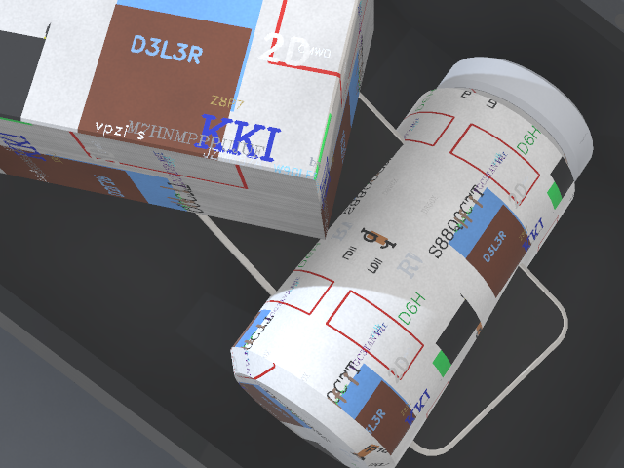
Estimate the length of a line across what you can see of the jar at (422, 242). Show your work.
Real size ≈ 14.9 cm
Opposite edges: (296, 433), (535, 73)
Size in pixels = √((535 - 296)² + (433 - 73)²) = 432 px
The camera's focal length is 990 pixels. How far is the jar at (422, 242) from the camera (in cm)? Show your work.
Depth = focal length · real size / size in pixels = 990 · 14.9 / 432 = 34.1 cm
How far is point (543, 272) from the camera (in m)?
0.393
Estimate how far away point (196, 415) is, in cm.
35.5
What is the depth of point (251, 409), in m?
0.359
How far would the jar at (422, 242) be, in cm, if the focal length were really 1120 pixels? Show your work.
Depth = focal length · real size / size in pixels = 1120 · 14.9 / 432 = 38.6 cm
